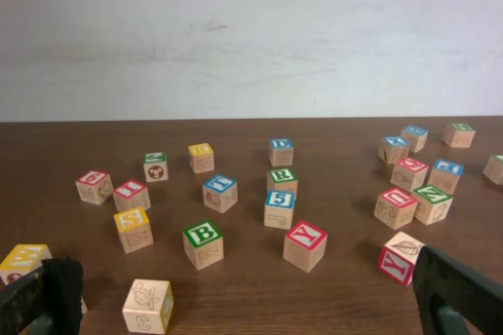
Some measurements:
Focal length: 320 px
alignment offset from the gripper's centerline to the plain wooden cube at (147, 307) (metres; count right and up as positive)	[-0.068, -0.132]
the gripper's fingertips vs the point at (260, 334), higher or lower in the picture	higher
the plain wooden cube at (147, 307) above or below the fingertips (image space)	below
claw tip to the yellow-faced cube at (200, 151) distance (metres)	0.358
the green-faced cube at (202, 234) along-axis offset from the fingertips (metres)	0.171
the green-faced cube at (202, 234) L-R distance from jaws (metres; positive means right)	-0.034
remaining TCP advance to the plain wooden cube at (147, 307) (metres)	0.093
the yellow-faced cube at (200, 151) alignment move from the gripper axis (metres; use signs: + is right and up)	[-0.054, -0.114]
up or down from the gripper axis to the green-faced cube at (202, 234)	down
